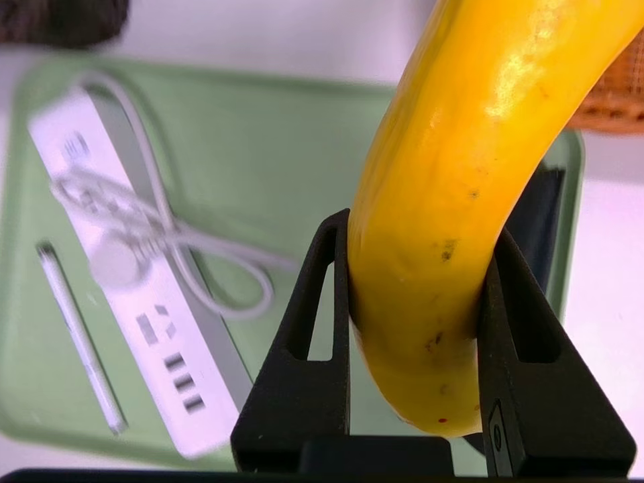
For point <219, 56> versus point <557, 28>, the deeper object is point <219, 56>.
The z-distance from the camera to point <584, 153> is 10.1 inches.
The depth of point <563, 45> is 2.6 inches.
